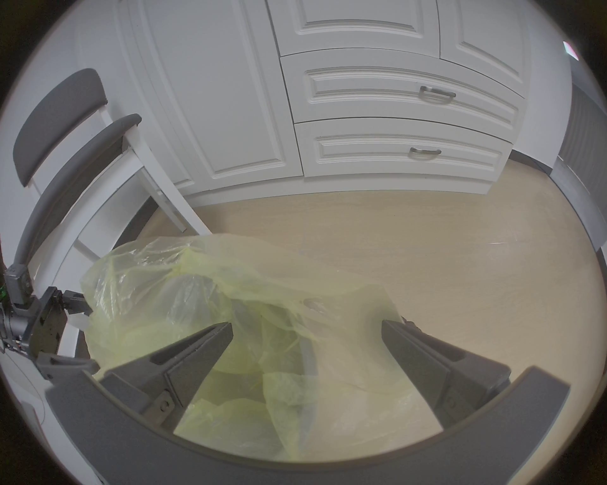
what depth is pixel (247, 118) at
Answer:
It's about 38.8 cm away.
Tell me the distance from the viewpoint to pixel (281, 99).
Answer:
Roughly 34.4 cm.
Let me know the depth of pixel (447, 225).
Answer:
That's 42.1 cm.
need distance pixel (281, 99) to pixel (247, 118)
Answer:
I get 11.3 cm.
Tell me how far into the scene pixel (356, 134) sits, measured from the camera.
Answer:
40.1 cm.
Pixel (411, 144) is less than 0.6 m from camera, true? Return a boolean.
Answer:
true
